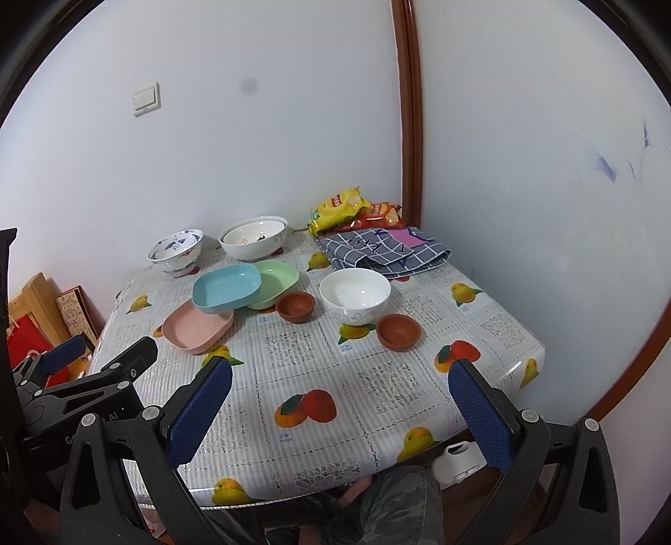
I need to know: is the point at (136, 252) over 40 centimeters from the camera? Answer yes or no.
Yes
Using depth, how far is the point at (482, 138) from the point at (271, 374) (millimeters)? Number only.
693
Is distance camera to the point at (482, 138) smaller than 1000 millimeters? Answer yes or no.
Yes
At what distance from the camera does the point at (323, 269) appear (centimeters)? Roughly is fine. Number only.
60
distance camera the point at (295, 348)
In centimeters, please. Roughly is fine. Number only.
41
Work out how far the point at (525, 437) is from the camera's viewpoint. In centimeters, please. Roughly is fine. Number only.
5
